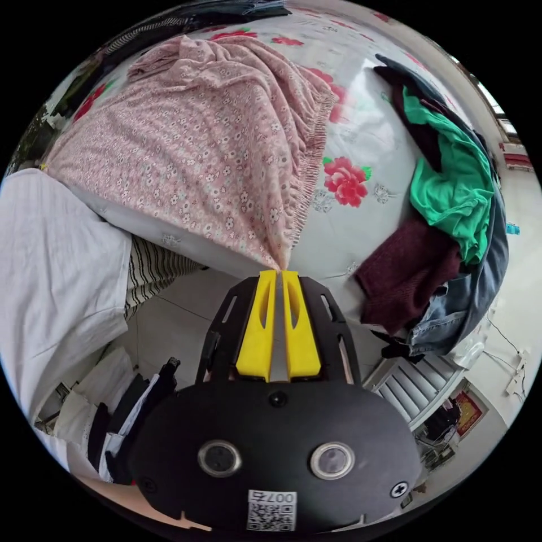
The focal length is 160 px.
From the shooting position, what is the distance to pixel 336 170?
7.07 inches
